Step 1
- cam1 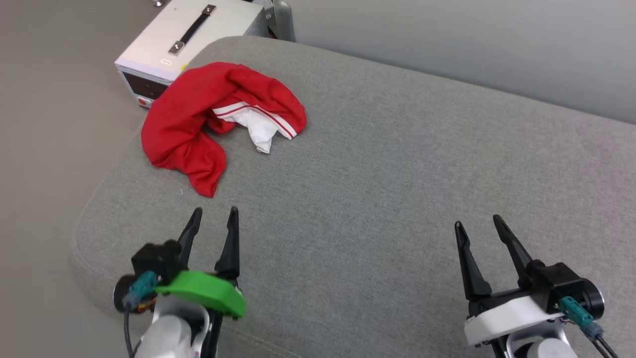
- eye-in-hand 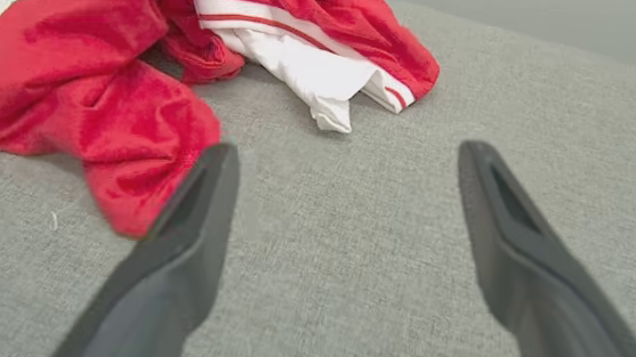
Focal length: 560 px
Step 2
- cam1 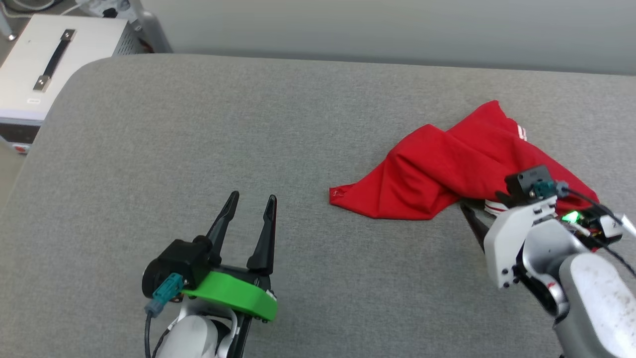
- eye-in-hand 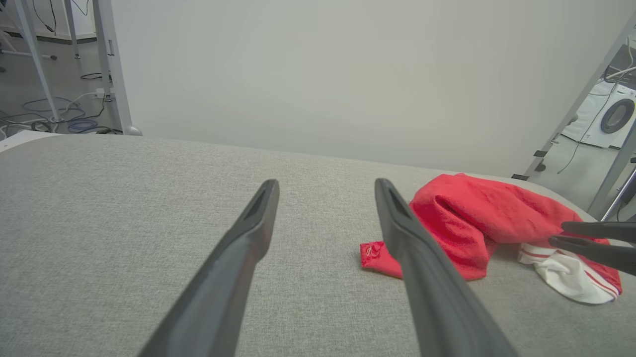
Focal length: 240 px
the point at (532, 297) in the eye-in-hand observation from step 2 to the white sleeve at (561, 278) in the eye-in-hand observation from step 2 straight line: 7.4 cm
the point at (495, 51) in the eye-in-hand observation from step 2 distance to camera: 56.1 cm
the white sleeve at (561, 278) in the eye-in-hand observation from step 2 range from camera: 28.2 cm
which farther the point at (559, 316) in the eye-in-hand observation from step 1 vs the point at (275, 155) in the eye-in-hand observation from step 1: The point at (275, 155) in the eye-in-hand observation from step 1
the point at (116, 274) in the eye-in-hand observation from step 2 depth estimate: 19.2 cm
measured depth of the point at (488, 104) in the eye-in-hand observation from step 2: 63.2 cm
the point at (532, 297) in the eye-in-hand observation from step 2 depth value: 25.1 cm
